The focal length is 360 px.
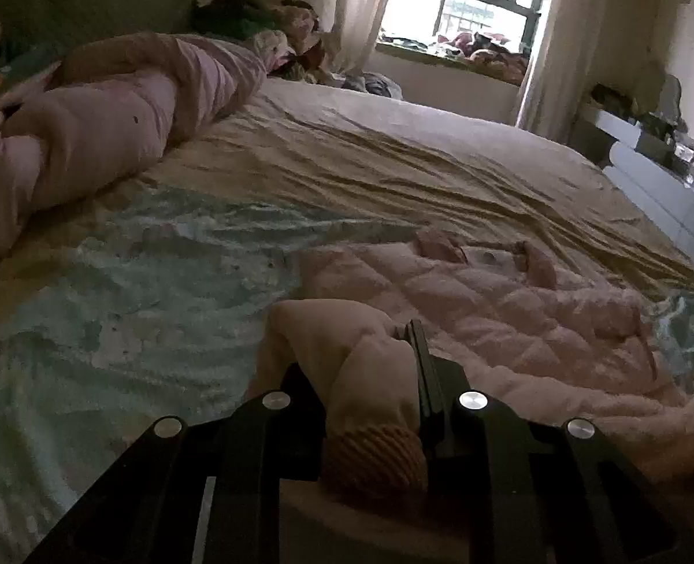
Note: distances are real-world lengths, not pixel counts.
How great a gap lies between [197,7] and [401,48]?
5.154 feet

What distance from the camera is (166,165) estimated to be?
68.2 cm

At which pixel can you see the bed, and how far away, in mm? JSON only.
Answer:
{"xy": [401, 169], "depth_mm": 823}

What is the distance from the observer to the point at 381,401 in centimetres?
7.5

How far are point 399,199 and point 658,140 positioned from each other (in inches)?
85.13

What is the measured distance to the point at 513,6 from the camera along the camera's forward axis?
7.625 ft

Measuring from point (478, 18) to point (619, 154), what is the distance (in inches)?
75.70

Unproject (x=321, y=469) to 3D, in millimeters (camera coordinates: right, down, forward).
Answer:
(-6, 41, 69)

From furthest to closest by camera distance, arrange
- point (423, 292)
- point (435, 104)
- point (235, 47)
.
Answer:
point (435, 104)
point (235, 47)
point (423, 292)

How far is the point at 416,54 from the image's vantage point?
90.18 inches

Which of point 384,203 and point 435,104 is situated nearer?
point 384,203

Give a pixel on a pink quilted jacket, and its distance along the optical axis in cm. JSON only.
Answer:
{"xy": [488, 301], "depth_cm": 37.7}

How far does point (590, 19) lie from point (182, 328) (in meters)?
3.208

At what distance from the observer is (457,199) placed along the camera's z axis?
2.398ft

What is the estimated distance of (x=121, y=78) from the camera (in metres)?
0.550

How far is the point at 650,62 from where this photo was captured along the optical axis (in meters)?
1.735

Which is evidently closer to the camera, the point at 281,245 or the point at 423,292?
the point at 423,292

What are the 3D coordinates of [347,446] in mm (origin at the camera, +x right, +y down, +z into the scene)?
(0, 35, 69)

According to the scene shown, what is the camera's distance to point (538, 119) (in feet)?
7.506
